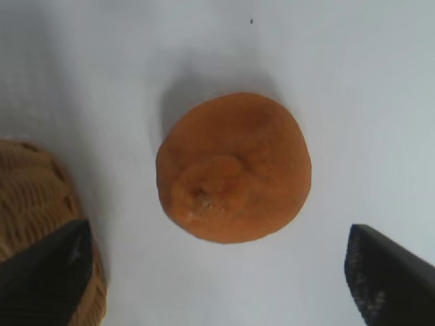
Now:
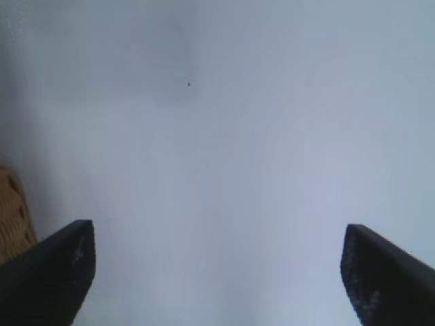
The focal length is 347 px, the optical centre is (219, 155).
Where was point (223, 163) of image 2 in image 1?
[305, 126]
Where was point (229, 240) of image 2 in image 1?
[322, 231]
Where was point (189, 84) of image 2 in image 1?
[250, 21]
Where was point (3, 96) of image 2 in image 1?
[39, 70]
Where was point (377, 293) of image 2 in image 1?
on the gripper
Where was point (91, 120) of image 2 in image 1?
[135, 87]
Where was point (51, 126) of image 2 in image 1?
[92, 99]
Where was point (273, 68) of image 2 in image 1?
out of view
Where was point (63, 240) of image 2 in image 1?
on the gripper
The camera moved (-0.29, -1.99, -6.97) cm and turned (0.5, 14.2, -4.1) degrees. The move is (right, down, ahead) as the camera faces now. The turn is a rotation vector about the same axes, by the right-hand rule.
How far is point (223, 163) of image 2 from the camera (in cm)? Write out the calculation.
Match in image 1: (305, 126)
Lens distortion: small
Without the rotation = (305, 126) rotated by (-0.5, -14.2, 4.1) degrees = (219, 133)
Disparity in y = 133 - 163 = -30 px
Pixels from centre = 133 - 155 = -22 px
Depth = (focal length * move down - pixels from centre * move ahead) / disparity = (347 * (-1.99) - (-22) * (-6.97)) / (-30) = (-690.53 - 153.34) / (-30) = -843.87 / (-30) = 28.1 cm
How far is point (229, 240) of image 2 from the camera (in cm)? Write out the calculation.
Match in image 1: (322, 231)
Lens distortion: small
Without the rotation = (322, 231) rotated by (-0.5, -14.2, 4.1) degrees = (228, 235)
Disparity in y = 235 - 240 = -5 px, too small to triangulate
Depth by eye ~ 29.2 cm
